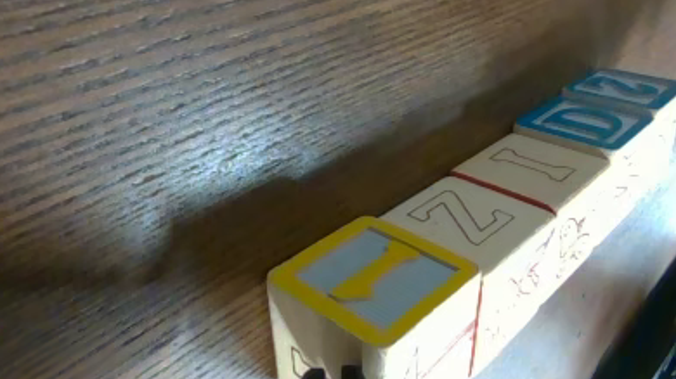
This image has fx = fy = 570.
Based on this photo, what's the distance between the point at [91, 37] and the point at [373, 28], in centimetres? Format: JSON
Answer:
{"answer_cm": 5.2}
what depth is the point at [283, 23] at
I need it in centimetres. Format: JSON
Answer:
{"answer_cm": 8.9}
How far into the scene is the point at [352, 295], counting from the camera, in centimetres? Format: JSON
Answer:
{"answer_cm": 9.7}
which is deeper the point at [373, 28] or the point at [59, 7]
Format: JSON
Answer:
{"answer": "point at [373, 28]"}
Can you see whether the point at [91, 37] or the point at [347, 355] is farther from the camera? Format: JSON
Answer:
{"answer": "point at [347, 355]"}
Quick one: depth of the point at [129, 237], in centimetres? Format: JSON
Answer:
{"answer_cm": 8.1}
